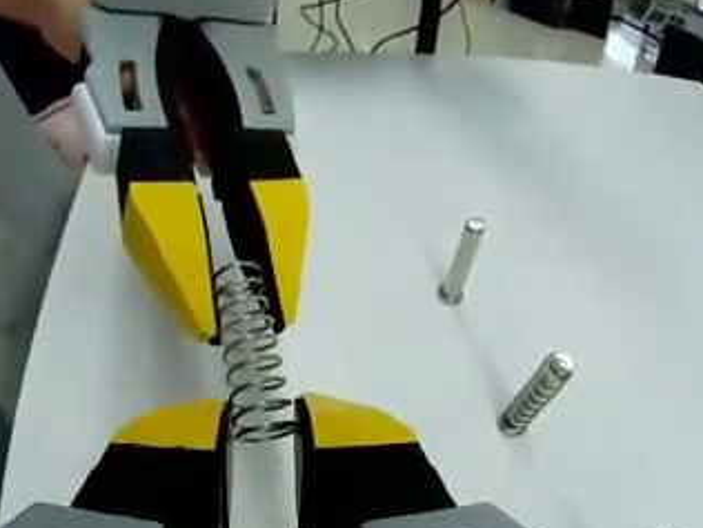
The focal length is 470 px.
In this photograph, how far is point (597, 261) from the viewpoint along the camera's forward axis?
0.33 metres

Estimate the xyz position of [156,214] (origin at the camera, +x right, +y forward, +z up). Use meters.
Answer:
(-0.055, 0.126, 0.013)

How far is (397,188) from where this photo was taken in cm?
37.3

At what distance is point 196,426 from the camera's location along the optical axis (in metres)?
0.09

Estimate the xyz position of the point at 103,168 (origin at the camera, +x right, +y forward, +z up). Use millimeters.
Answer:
(-79, 133, 30)

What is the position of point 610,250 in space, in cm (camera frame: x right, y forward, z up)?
(21.5, 34.7, 0.3)

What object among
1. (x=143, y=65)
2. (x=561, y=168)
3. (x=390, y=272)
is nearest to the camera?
(x=143, y=65)

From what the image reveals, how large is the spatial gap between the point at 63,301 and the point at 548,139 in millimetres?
481

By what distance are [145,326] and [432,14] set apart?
26.04 inches

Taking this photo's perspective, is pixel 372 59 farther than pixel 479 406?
Yes

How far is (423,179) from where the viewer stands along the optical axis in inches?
15.20

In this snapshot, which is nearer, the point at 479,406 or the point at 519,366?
the point at 479,406

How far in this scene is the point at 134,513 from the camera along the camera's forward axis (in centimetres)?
6.3

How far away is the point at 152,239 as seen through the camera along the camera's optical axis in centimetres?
12.4

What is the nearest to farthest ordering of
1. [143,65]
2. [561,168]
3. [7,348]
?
[143,65]
[7,348]
[561,168]

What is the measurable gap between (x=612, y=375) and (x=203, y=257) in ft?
0.83

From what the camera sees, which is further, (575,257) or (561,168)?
(561,168)

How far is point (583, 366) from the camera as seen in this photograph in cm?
26.1

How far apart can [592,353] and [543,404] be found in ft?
0.29

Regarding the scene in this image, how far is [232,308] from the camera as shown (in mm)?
133

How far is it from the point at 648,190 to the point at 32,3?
21.72 inches

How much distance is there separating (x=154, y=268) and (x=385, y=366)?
15.3 cm

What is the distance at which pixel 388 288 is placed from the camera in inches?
11.50
